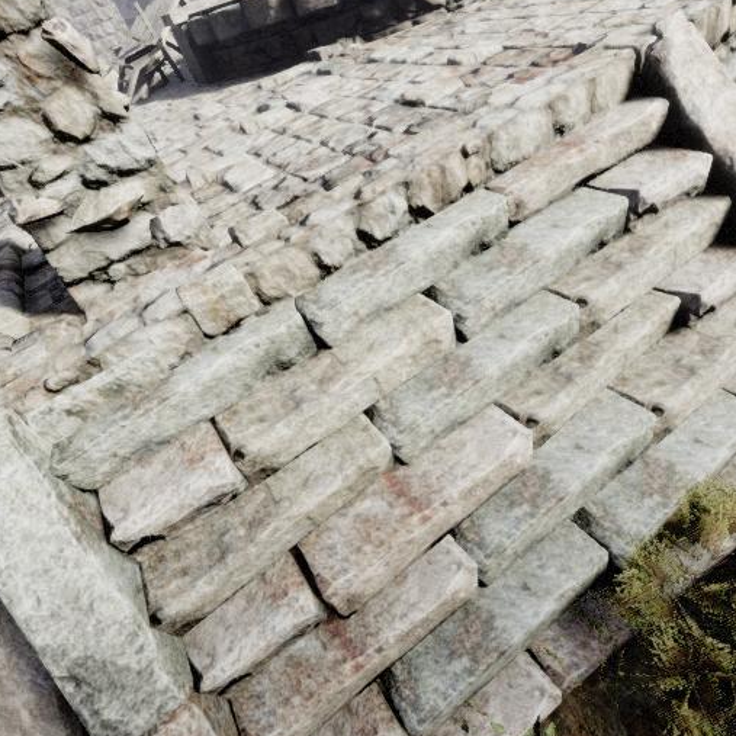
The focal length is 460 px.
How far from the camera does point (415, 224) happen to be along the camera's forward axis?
7.29 ft

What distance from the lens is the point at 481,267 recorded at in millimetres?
2238

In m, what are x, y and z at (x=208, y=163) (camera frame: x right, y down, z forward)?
(-1.16, -1.48, 3.40)

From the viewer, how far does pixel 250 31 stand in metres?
5.44

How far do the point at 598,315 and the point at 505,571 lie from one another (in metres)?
1.29

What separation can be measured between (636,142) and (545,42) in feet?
4.56

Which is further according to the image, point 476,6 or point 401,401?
point 476,6

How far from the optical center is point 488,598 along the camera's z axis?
203 centimetres

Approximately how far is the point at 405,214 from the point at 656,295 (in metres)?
1.39

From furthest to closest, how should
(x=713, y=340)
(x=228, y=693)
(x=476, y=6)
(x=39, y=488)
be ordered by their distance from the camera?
(x=476, y=6)
(x=713, y=340)
(x=228, y=693)
(x=39, y=488)

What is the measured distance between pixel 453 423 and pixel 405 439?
27cm

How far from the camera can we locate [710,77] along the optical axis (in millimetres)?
2430

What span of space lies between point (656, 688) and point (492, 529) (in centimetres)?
83

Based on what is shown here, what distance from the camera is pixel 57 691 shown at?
2.03 m

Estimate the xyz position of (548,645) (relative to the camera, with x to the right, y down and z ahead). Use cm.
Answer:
(79, 122, 202)

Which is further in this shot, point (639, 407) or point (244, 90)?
point (244, 90)

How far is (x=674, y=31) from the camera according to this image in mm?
2457

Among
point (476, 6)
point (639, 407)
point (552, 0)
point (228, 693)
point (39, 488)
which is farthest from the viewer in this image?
point (476, 6)

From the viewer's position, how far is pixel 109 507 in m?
1.78

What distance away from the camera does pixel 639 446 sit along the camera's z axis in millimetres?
2212

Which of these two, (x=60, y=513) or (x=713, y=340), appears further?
(x=713, y=340)

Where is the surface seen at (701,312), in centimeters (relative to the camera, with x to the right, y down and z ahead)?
(169, -27, 237)

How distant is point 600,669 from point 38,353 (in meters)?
2.66
